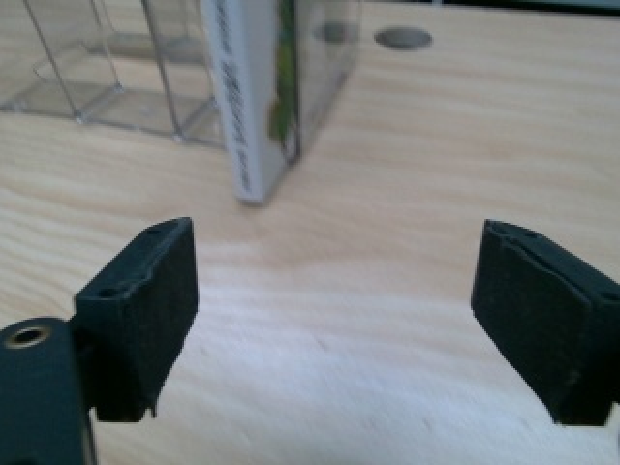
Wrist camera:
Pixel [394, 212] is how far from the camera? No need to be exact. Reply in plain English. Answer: Pixel [394, 212] lies at roughly 9 inches from the camera.
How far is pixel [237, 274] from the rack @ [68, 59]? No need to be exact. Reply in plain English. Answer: The rack @ [68, 59] lies at a distance from pixel [237, 274] of about 7 inches.
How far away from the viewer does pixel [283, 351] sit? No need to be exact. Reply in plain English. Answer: Seen from the camera, pixel [283, 351] lies at a depth of 6 inches.
